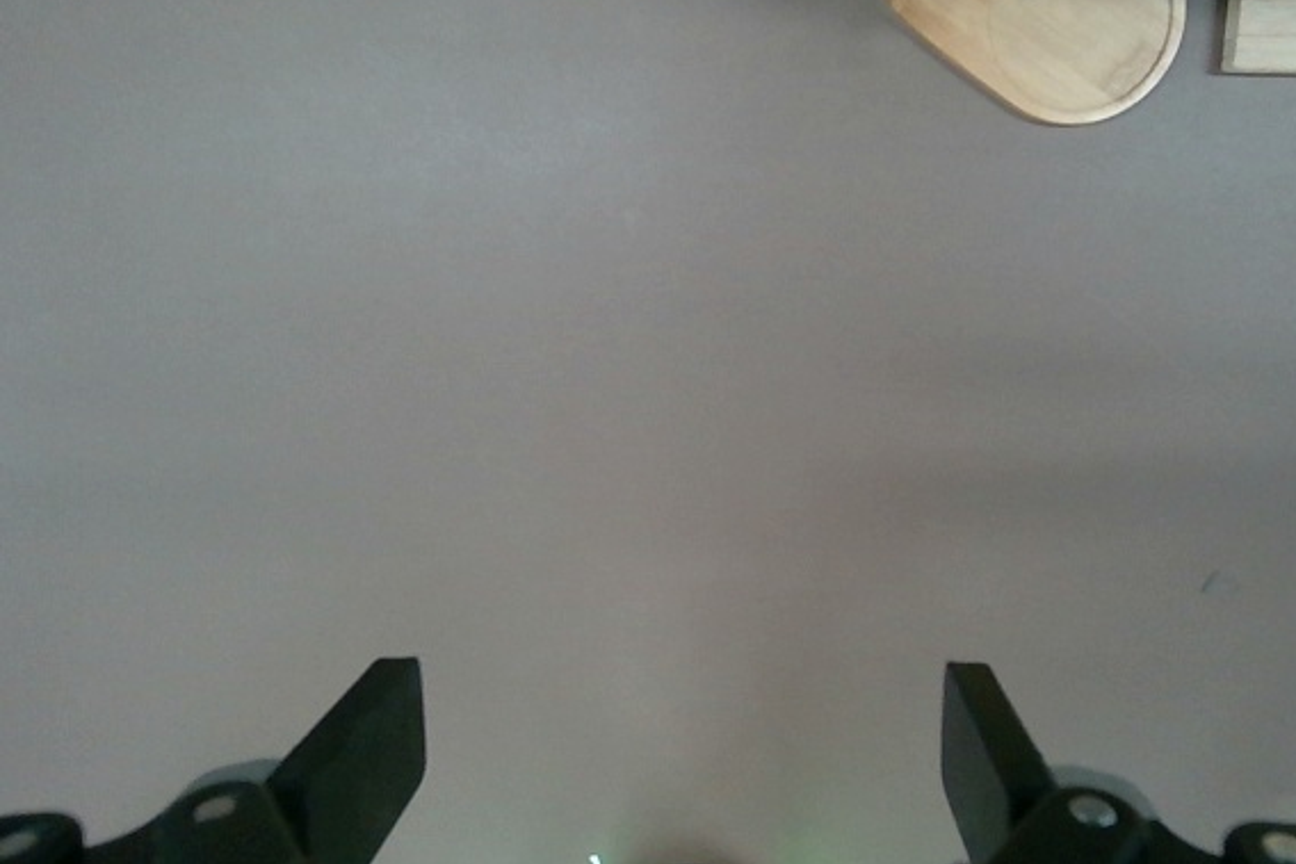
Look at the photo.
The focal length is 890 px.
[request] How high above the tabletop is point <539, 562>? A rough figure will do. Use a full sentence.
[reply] Point <539, 562> is 0.00 m above the tabletop.
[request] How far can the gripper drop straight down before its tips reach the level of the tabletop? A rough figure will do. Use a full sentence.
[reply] The tool tip's height over the tabletop is 0.47 m.
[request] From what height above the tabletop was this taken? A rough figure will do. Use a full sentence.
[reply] The camera is 0.62 m above the tabletop.
